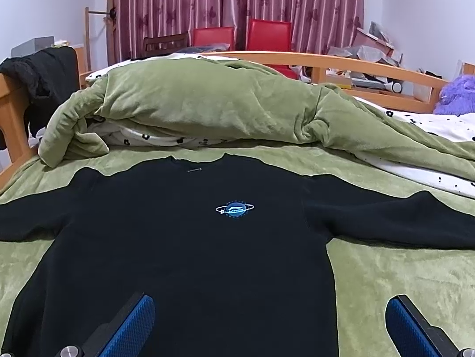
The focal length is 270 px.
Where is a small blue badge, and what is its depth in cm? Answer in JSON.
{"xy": [234, 209], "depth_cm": 52.5}
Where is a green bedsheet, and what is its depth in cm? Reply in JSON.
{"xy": [464, 292], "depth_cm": 36.7}
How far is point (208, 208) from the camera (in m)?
0.522
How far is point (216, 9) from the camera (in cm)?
178.5
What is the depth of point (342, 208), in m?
0.503
